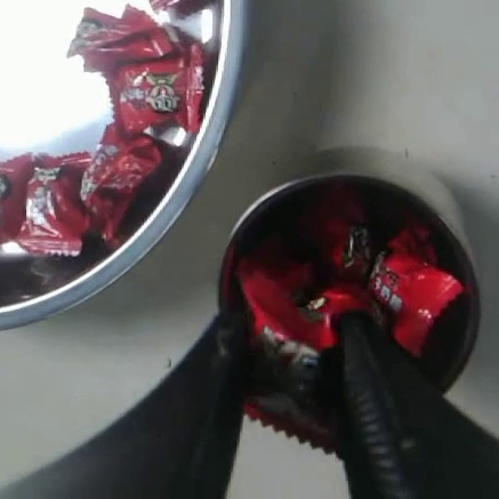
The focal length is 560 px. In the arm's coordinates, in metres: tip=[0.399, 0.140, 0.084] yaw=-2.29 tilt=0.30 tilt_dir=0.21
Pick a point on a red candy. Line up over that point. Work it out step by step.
Red candy: pixel (287, 401)
Spot straight below the gripper: (294, 350)
Gap right in the picture ≈ 0.003 m
Gap up in the picture ≈ -0.003 m
Picture right, in the arm's axes = (cos(yaw), sin(yaw)) = (cos(-2.29), sin(-2.29)) = (-0.659, -0.752)
Picture up, in the arm's axes = (-sin(yaw), cos(yaw)) = (0.752, -0.659)
Move = gap right × picture right + gap up × picture up = 0.003 × (-0.659, -0.752) + (-0.003) × (0.752, -0.659) = (-0.004, 0.000) m
Goal = tip + move = (0.399, 0.140) + (-0.004, 0.000) = (0.395, 0.140) m
Length of the move = √((-0.004)² + 0.000²) = 0.004 m
Lined up before the move (within 0.02 m)? 0.004 < 0.02, so yes
